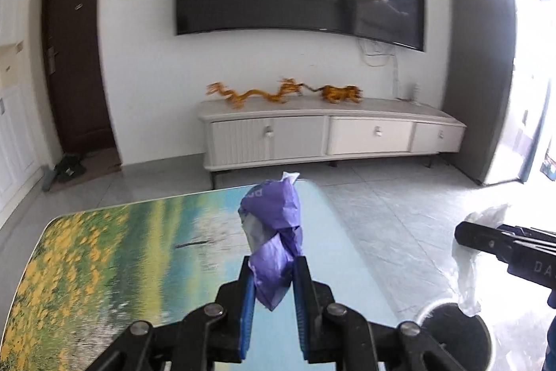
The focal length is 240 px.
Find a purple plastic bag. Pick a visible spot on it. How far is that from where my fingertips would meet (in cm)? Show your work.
Where the fingertips would meet: at (274, 262), depth ≈ 13.1 cm
Purple plastic bag: at (270, 208), depth ≈ 12.6 cm
Forward = object depth − fingertip depth = 12.6 − 13.1 = -0.5 cm
Right of the fingertips ≈ -0.2 cm
Down from the fingertips ≈ -3.0 cm
Straight-line distance = √(forward² + right² + down²) = √((-0.5)² + (-0.2)² + (-3.0)²) = 3.0 cm
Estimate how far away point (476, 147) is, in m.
1.307
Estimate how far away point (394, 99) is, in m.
1.469
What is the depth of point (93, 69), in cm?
136.9
